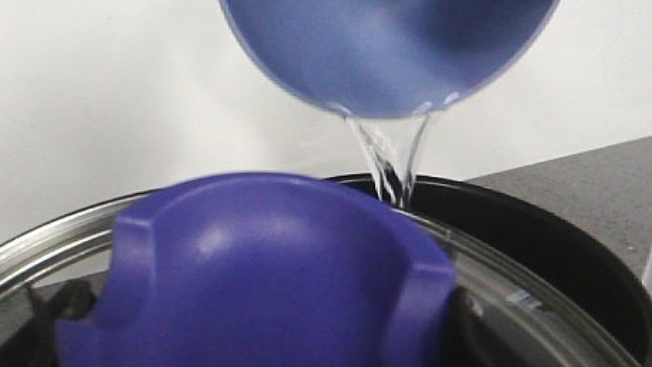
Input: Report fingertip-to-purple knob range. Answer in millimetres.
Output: 6 millimetres in a straight line.
